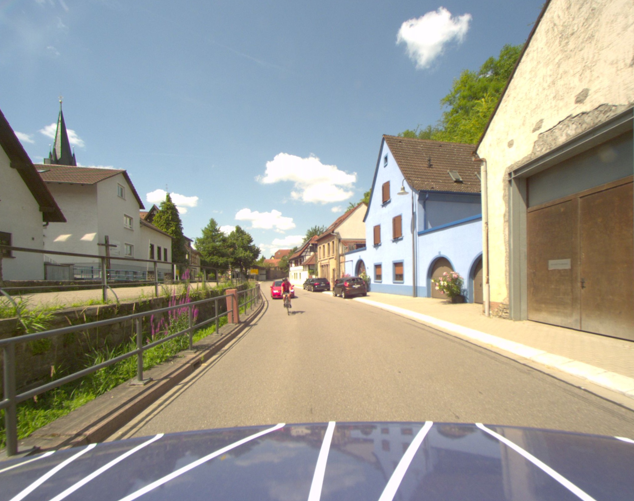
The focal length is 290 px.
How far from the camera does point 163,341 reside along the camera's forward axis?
19.9ft

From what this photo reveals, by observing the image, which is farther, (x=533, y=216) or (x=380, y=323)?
(x=380, y=323)

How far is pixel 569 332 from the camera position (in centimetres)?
622

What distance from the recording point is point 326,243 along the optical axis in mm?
39133

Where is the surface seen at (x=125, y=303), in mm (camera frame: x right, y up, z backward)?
(-4686, -1330, -7265)

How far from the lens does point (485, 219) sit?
29.3 feet

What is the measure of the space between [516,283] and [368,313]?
19.5 ft

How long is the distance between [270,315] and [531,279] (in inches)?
393

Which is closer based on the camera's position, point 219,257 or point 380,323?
point 380,323

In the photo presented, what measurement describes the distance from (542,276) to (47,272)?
23026 mm

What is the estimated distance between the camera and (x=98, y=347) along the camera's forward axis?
204 inches

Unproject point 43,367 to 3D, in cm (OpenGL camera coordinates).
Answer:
(-376, -163, -406)

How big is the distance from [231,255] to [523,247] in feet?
229

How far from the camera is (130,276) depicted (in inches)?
921

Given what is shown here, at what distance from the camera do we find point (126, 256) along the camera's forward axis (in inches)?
1105

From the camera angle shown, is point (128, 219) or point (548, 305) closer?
point (548, 305)

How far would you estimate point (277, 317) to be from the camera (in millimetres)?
12002

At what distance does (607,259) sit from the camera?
5489 millimetres

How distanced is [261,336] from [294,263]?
2097 inches

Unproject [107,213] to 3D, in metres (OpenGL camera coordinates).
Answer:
(-17.01, 2.87, -24.89)

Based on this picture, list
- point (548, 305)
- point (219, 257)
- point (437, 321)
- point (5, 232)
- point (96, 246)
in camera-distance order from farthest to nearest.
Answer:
point (219, 257), point (96, 246), point (5, 232), point (437, 321), point (548, 305)

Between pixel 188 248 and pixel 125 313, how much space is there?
43265mm

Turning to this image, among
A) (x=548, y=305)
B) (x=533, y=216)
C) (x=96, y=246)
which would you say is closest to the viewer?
(x=548, y=305)
